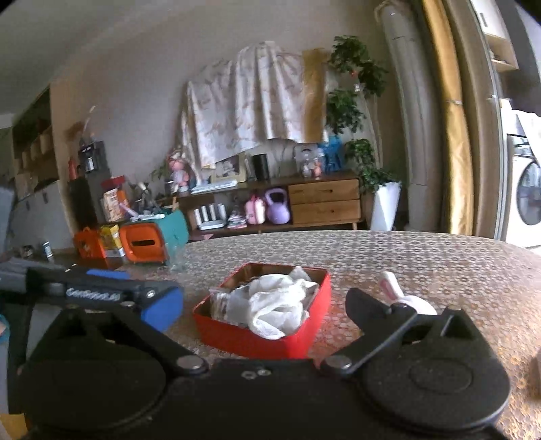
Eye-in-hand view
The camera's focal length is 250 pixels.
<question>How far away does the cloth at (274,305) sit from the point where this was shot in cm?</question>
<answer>31</answer>
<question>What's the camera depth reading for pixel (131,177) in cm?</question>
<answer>238</answer>
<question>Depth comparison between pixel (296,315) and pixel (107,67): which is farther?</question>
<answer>pixel (107,67)</answer>
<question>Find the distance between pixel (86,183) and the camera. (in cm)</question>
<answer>221</answer>
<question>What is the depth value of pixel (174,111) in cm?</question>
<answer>203</answer>
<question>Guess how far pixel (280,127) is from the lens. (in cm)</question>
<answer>180</answer>
